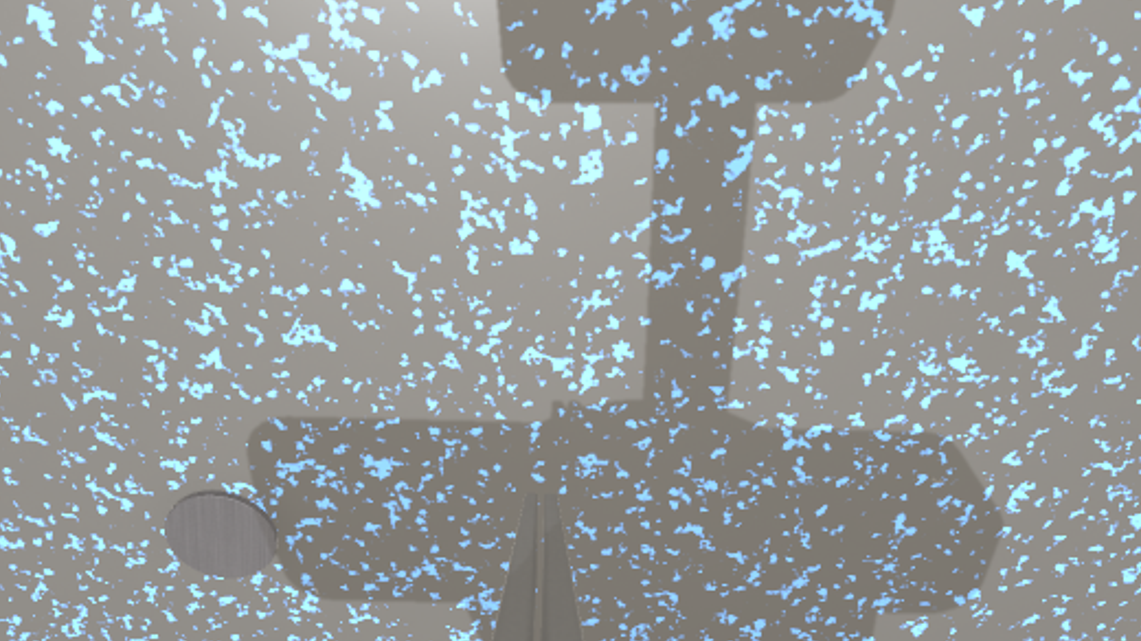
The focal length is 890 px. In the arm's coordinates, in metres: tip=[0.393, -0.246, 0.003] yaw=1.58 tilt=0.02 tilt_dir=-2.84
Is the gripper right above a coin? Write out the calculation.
Coin: pixel (220, 534)
Spot straight below the gripper: (544, 380)
Offset right in the image ≈ -0.072 m
Offset up in the image ≈ -0.042 m
Image right, in the arm's axes = (cos(yaw), sin(yaw)) = (cos(1.58), sin(1.58)) = (-0.009, 1.000)
Image up, in the arm's axes = (-sin(yaw), cos(yaw)) = (-1.000, -0.009)
Move = offset right * image right + offset up * image up = -0.072 * (-0.009, 1.000) + (-0.042) * (-1.000, -0.009) = (0.043, -0.072) m
Target = tip + move = (0.393, -0.246) + (0.043, -0.072) = (0.436, -0.318) m
Length of the move = sqrt(0.043^2 + (-0.072)^2) = 0.084 m
Lined up (within 0.02 m)? 0.084 >= 0.02, so no
